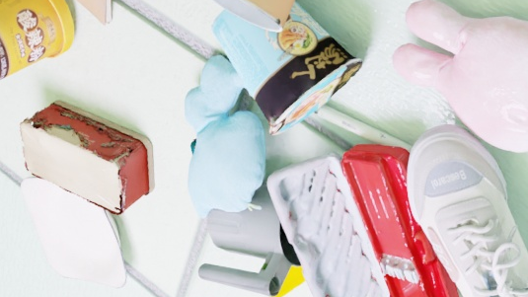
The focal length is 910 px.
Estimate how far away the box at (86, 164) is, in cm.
112.0
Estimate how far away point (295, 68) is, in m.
0.804
